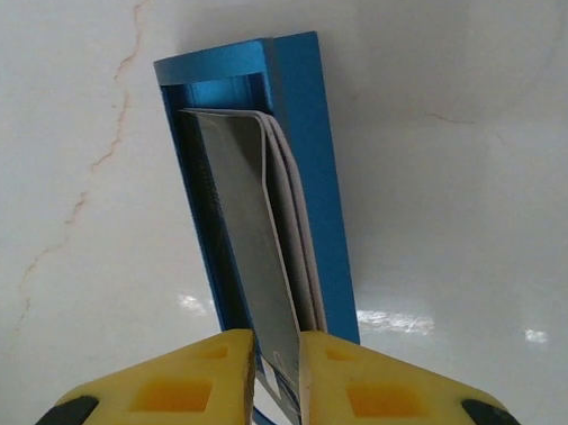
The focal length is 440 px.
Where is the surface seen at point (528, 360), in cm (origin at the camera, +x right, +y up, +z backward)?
(7.7, -4.7, -14.4)

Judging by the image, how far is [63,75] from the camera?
0.143 m

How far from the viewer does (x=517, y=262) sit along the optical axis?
0.432 feet

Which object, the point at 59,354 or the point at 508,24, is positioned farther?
the point at 59,354

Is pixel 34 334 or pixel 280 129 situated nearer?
pixel 280 129

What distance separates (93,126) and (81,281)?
6.7 centimetres

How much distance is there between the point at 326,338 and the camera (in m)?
0.086

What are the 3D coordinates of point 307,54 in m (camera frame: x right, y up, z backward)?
(0.005, 0.037, -0.101)

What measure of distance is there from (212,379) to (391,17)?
97 millimetres

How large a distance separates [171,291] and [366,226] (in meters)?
0.079

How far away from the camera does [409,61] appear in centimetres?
11.7

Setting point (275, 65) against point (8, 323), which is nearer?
point (275, 65)

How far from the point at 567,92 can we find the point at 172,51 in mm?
109

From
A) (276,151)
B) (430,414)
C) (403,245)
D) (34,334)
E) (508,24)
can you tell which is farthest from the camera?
(34,334)

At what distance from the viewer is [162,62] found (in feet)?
0.380

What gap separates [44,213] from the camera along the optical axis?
16.9cm

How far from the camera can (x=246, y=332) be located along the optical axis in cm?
8.9

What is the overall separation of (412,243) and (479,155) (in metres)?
0.033

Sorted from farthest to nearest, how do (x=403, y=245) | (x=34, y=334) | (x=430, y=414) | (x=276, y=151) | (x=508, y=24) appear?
1. (x=34, y=334)
2. (x=403, y=245)
3. (x=508, y=24)
4. (x=276, y=151)
5. (x=430, y=414)

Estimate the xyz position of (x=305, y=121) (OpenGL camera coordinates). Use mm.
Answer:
(5, 21, -102)

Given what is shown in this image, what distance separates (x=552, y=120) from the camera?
4.51 inches

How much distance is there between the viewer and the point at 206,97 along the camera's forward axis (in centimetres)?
11.6

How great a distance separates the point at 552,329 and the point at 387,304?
49mm
